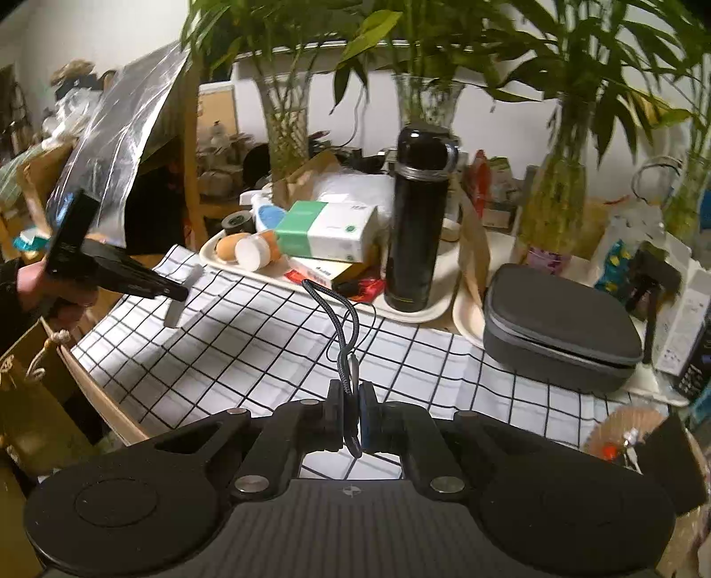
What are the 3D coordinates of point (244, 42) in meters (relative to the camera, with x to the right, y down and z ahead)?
(-0.186, -0.462, 0.416)

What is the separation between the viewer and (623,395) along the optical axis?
31.8 cm

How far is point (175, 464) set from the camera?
0.057 metres

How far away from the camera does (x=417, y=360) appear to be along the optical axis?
1.281 ft

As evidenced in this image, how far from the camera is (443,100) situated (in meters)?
0.375

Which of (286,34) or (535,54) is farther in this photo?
(286,34)

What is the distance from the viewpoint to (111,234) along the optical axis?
0.582 m

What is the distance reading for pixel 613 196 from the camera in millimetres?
693

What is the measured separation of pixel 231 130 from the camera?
1172 millimetres

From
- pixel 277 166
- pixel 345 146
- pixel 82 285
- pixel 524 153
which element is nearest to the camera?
pixel 82 285

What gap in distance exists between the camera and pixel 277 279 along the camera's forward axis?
483 millimetres

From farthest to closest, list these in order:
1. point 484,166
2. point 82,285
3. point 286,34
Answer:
1. point 484,166
2. point 286,34
3. point 82,285

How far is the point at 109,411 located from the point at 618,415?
19.10 inches

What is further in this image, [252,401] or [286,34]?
[286,34]

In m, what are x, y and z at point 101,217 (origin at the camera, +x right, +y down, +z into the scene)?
(-0.563, -0.206, 0.576)

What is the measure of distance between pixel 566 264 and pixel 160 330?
24.82 inches

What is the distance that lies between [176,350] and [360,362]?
0.244 m

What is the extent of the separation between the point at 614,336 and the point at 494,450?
35.2cm

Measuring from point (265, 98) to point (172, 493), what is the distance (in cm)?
61.5

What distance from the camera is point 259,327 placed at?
16.97 inches

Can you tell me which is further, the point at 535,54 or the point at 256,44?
the point at 256,44

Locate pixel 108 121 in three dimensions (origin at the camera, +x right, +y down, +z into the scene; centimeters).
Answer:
(-64.6, -49.8, 60.2)

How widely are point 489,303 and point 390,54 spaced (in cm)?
37.7
